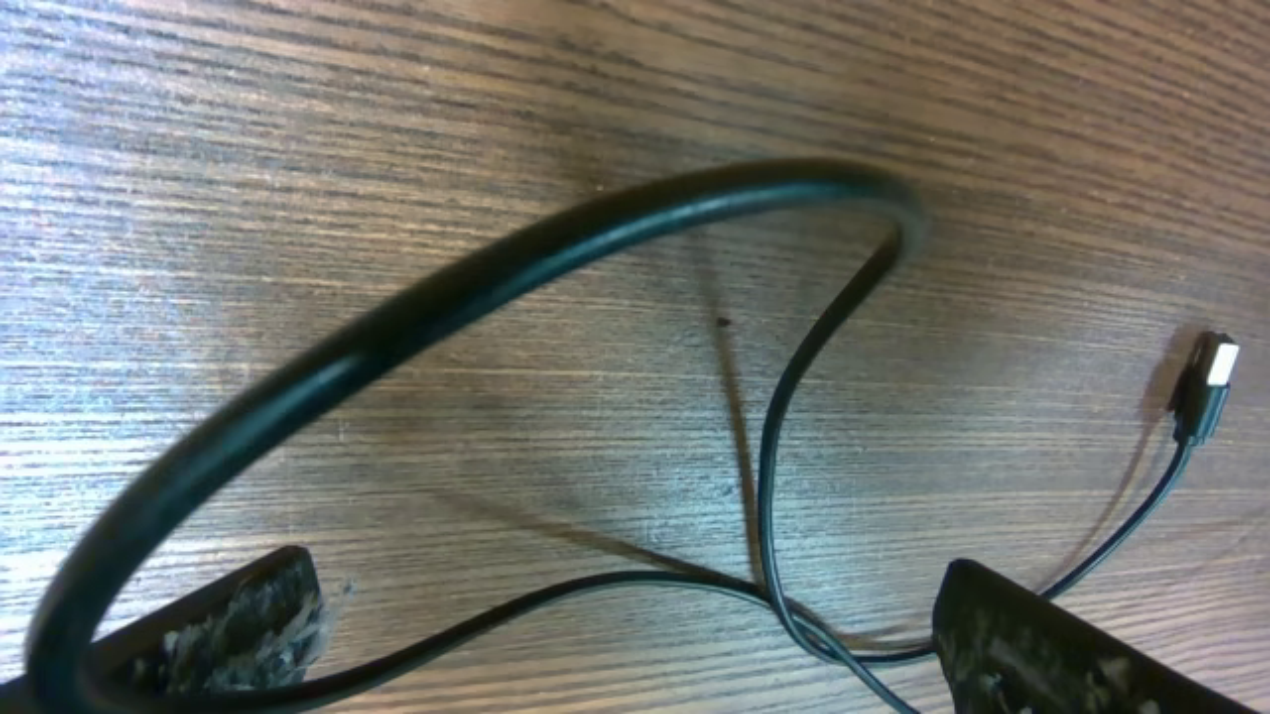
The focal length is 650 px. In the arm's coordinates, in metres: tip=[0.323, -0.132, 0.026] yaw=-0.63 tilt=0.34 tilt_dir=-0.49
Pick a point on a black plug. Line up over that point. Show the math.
Black plug: pixel (1205, 377)
Going straight down, the gripper lands at: (566, 449)
Gap right in the picture: about 0.190 m
Gap up in the picture: about -0.009 m, ignoring height (the point only appears above the landing spot because of the viewpoint)
Picture right, in the arm's axes = (cos(yaw), sin(yaw)) = (cos(-0.63), sin(-0.63)) = (0.808, -0.589)
Picture up, in the arm's axes = (-sin(yaw), cos(yaw)) = (0.589, 0.808)
Move = gap right * picture right + gap up * picture up = 0.190 * (0.808, -0.589) + (-0.009) * (0.589, 0.808) = (0.148, -0.119) m
New position = tip + move = (0.323, -0.132) + (0.148, -0.119) = (0.471, -0.251) m
Distance to move = sqrt(0.148^2 + (-0.119)^2) = 0.190 m
Lined up already (within 0.02 m)? 0.190 >= 0.02, so no
